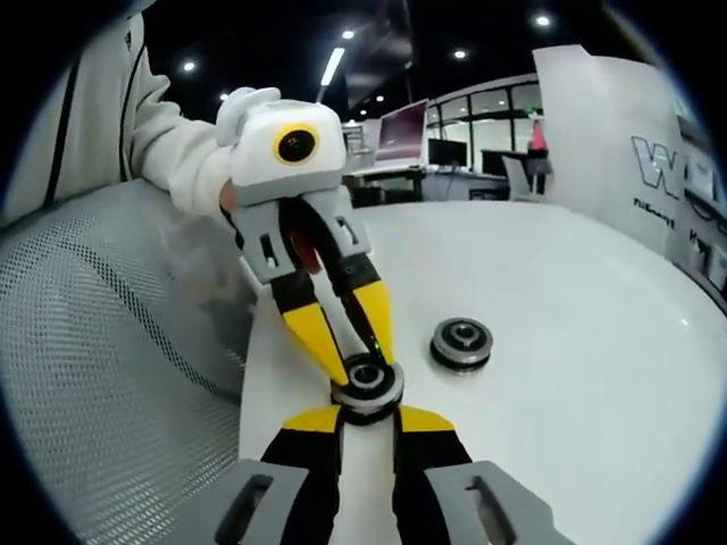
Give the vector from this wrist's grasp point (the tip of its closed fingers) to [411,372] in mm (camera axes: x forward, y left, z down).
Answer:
(24, -26, -6)

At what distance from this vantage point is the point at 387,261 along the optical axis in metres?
0.305

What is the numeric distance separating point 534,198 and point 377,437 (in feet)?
7.502

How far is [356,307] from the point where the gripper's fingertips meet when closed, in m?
0.053

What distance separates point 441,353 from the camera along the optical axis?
14.3 cm

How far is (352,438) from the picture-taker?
4.38 inches

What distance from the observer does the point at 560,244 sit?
35.3cm

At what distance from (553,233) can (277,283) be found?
1.883 feet

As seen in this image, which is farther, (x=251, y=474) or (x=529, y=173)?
(x=529, y=173)

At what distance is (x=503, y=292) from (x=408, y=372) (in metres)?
0.148

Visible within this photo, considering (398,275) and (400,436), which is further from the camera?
(398,275)

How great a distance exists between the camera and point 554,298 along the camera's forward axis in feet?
0.678

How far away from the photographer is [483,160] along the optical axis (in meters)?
2.910

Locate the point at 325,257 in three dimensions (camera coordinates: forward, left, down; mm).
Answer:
(153, 27, -20)

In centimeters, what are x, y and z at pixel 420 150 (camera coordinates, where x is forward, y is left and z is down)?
(64.5, -16.8, -43.0)

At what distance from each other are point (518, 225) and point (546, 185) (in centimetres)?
207.0

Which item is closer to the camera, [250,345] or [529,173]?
[250,345]

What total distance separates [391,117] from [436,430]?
1.030m

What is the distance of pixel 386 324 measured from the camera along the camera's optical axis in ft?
0.429

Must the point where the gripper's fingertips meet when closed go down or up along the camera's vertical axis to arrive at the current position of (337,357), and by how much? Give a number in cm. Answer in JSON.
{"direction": "up", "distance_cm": 2.7}

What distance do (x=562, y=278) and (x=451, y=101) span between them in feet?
15.192

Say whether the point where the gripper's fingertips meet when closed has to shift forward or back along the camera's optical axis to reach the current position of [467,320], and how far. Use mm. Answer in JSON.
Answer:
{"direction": "forward", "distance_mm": 36}

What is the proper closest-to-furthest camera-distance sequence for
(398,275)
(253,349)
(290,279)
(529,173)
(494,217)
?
(290,279) < (253,349) < (398,275) < (494,217) < (529,173)

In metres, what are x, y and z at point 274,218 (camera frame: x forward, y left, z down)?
(0.141, 0.059, -0.045)

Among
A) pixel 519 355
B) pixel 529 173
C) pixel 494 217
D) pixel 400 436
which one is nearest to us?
pixel 400 436

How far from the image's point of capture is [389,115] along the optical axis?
2.616 feet

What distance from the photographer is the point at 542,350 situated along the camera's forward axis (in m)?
0.148
